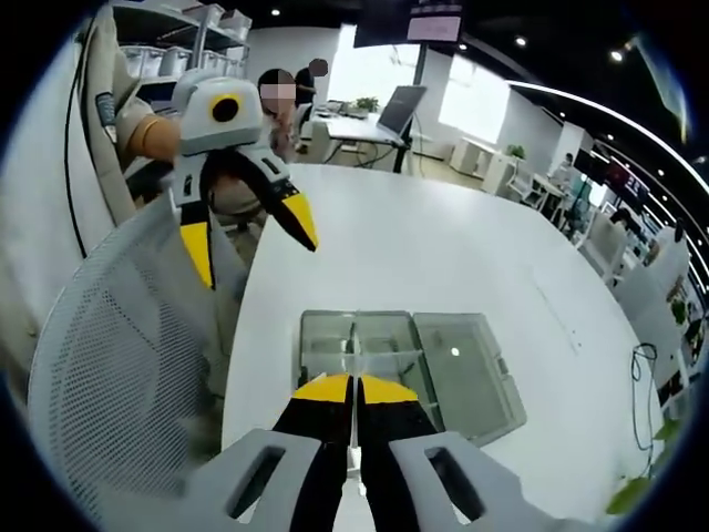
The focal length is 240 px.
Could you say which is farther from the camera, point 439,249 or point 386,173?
point 386,173

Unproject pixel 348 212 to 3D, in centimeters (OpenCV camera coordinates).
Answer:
(-1.5, -12.5, 48.8)

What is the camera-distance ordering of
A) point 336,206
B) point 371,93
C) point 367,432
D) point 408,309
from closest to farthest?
point 367,432 < point 408,309 < point 336,206 < point 371,93

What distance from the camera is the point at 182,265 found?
210mm

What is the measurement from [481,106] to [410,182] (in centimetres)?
494.0

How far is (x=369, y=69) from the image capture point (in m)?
3.172

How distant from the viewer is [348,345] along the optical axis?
25.4 cm

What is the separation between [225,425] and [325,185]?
56.2 centimetres

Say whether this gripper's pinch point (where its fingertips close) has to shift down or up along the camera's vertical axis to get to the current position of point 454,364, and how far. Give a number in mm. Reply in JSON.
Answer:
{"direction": "down", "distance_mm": 39}

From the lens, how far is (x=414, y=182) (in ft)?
2.374

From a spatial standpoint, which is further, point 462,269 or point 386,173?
point 386,173

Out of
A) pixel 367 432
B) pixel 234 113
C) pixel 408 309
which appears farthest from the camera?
pixel 408 309

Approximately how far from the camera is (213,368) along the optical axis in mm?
212

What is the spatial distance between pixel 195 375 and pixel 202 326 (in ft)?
0.195

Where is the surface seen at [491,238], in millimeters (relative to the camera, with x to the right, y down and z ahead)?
(348, -82, 523)

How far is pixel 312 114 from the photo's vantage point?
7.286 ft

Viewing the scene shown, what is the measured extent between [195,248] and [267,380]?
0.149 metres

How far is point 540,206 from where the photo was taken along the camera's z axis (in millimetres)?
2547

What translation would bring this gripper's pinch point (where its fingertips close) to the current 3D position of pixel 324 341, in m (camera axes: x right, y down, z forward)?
(-0.039, 0.018, 0.129)

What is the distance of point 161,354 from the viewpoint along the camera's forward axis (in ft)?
0.509

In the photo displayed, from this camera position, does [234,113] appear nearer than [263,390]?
Yes

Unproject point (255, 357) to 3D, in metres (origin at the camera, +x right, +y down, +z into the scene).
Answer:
(-0.108, 0.093, 0.224)

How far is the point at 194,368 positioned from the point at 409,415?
0.227m

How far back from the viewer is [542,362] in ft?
0.853

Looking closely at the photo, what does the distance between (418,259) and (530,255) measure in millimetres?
386

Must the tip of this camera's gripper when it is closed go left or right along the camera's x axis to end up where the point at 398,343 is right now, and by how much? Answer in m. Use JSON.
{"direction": "right", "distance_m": 0.045}

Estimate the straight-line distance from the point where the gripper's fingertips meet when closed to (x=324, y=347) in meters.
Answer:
0.131
